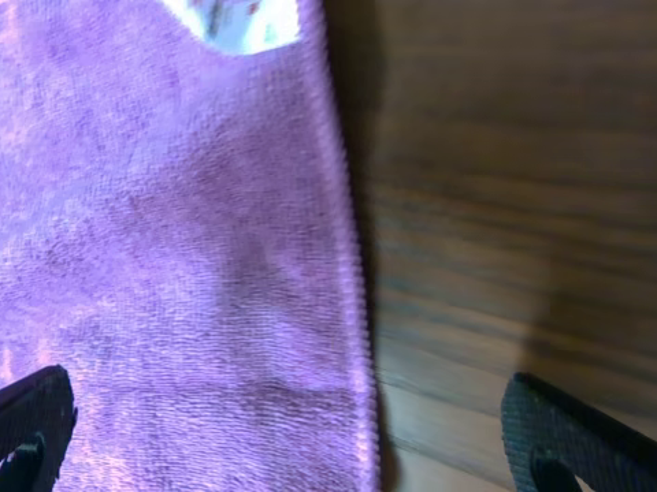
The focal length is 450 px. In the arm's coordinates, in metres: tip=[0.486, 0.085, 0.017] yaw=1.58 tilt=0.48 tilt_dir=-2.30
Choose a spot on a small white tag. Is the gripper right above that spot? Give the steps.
Small white tag: pixel (247, 26)
Spot straight below the gripper: (311, 372)
Offset right in the image ≈ -0.016 m
Offset up in the image ≈ 0.086 m
Image right, in the arm's axes = (cos(yaw), sin(yaw)) = (cos(1.58), sin(1.58)) = (-0.009, 1.000)
Image up, in the arm's axes = (-sin(yaw), cos(yaw)) = (-1.000, -0.009)
Move = offset right · image right + offset up · image up = -0.016 · (-0.009, 1.000) + 0.086 · (-1.000, -0.009) = (-0.086, -0.017) m
Goal = tip + move = (0.486, 0.085) + (-0.086, -0.017) = (0.400, 0.068) m
Distance to move = √((-0.086)² + (-0.017)²) = 0.088 m
Lined up (within 0.02 m)? 0.088 ≥ 0.02, so no
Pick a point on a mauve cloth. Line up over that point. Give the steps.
Mauve cloth: pixel (103, 227)
Spot straight below the gripper: (311, 372)
Offset right in the image ≈ -0.065 m
Offset up in the image ≈ 0.036 m
Image right, in the arm's axes = (cos(yaw), sin(yaw)) = (cos(1.58), sin(1.58)) = (-0.009, 1.000)
Image up, in the arm's axes = (-sin(yaw), cos(yaw)) = (-1.000, -0.009)
Move = offset right · image right + offset up · image up = -0.065 · (-0.009, 1.000) + 0.036 · (-1.000, -0.009) = (-0.035, -0.065) m
Goal = tip + move = (0.486, 0.085) + (-0.035, -0.065) = (0.451, 0.020) m
Distance to move = √((-0.035)² + (-0.065)²) = 0.074 m
Lined up already (within 0.02 m)? 0.074 ≥ 0.02, so no
